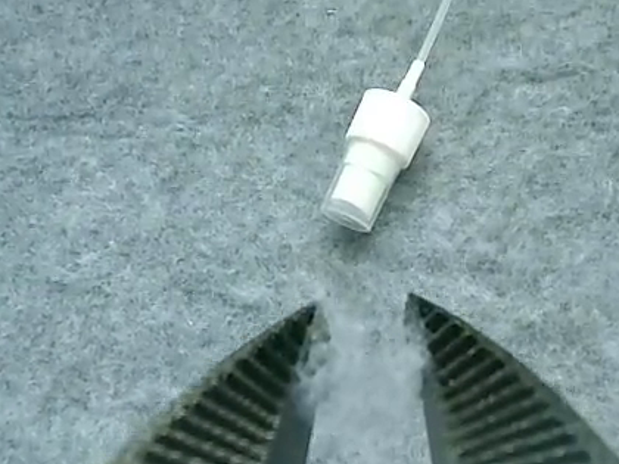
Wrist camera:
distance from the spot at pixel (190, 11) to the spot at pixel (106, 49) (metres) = 0.034
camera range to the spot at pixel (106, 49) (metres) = 0.256
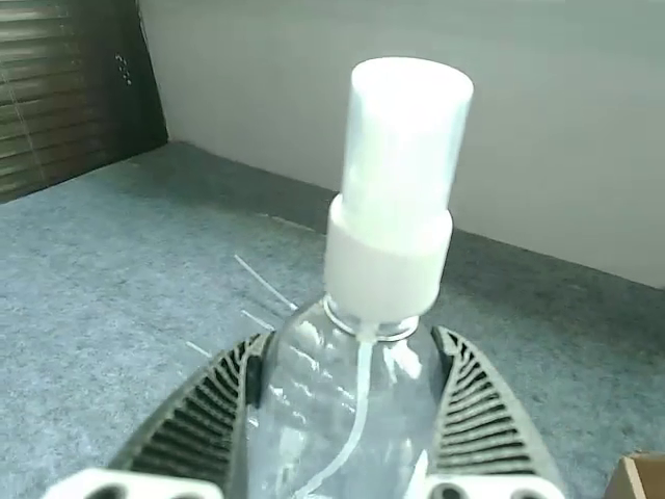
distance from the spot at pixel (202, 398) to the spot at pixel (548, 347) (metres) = 0.344
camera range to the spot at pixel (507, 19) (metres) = 0.396
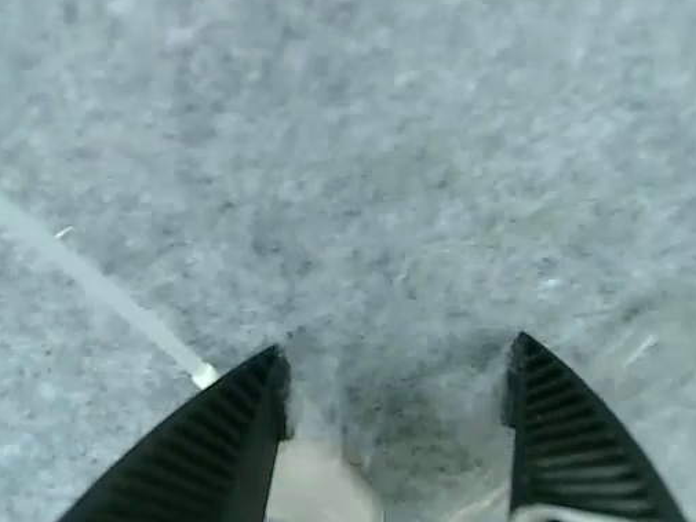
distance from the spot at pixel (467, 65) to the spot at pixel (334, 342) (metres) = 0.058
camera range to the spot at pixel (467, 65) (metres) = 0.094
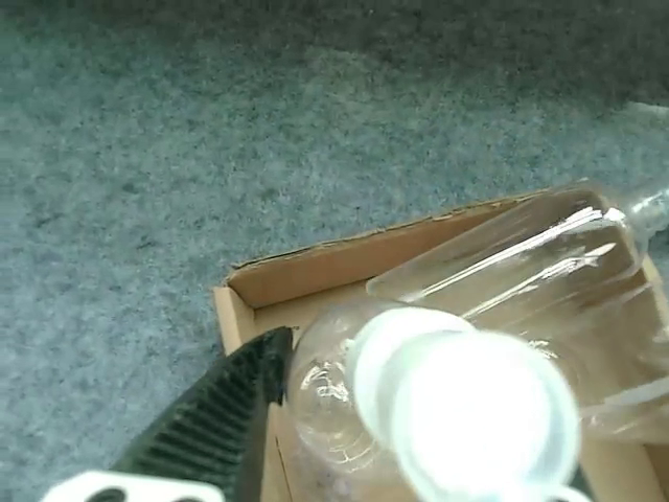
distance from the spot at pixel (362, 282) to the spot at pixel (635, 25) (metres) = 0.223
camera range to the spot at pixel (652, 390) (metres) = 0.179
